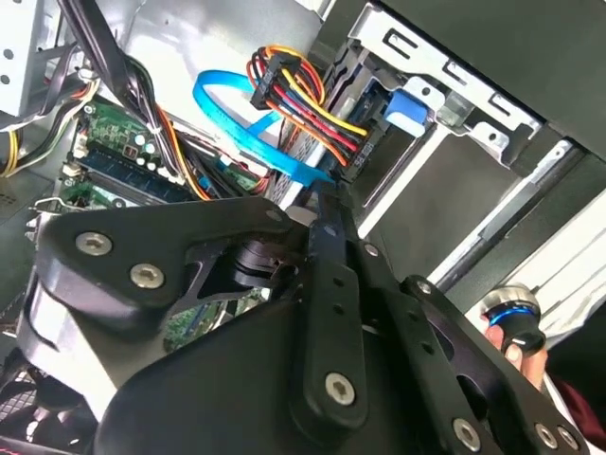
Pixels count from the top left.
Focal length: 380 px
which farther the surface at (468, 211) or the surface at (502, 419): The surface at (468, 211)
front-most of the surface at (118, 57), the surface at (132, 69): The surface at (118, 57)
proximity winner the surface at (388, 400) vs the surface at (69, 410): The surface at (388, 400)
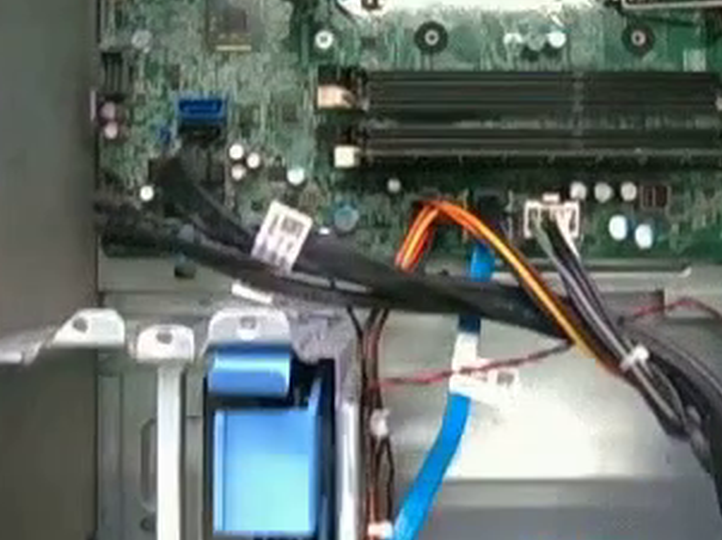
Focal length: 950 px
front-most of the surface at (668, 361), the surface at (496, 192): The surface at (668, 361)
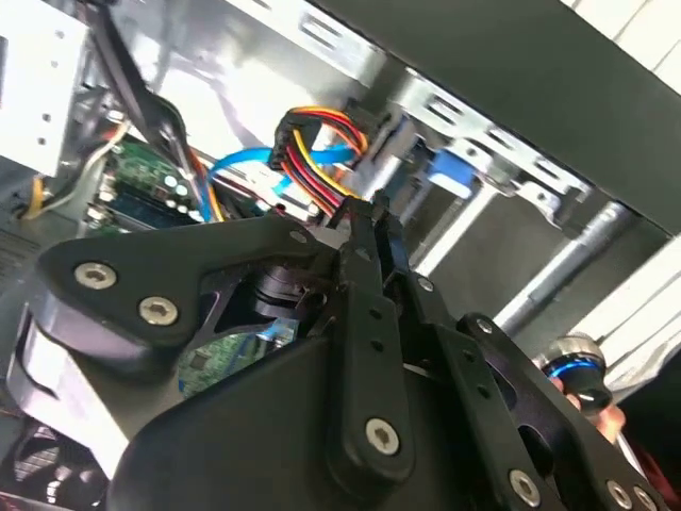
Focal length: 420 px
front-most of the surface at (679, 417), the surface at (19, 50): The surface at (19, 50)
